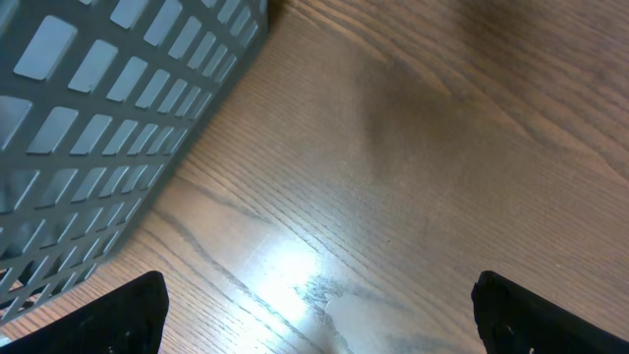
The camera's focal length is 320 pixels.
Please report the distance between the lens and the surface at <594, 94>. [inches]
About 10.4 inches
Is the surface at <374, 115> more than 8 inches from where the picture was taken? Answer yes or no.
Yes
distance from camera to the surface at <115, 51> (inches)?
About 6.0 inches
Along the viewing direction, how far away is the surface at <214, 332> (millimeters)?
About 316 millimeters
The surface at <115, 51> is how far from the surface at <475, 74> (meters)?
About 0.271 meters
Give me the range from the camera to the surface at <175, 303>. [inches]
About 12.7 inches
